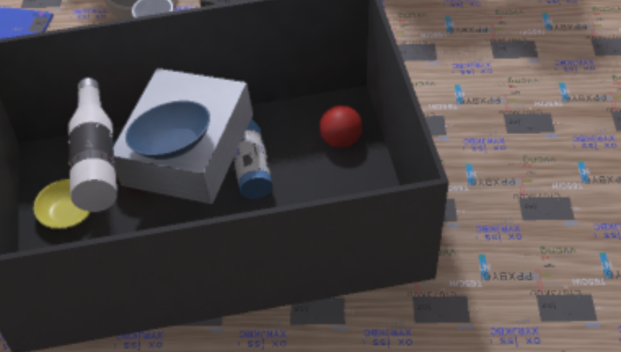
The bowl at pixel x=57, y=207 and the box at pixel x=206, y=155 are 29 centimetres apart.
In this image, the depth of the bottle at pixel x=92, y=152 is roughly 123 centimetres.
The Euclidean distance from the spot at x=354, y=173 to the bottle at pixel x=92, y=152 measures 42 centimetres.
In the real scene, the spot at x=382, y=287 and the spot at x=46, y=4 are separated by 87 centimetres, point to point.
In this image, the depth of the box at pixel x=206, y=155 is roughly 128 centimetres.
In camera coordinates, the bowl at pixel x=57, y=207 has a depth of 142 centimetres.
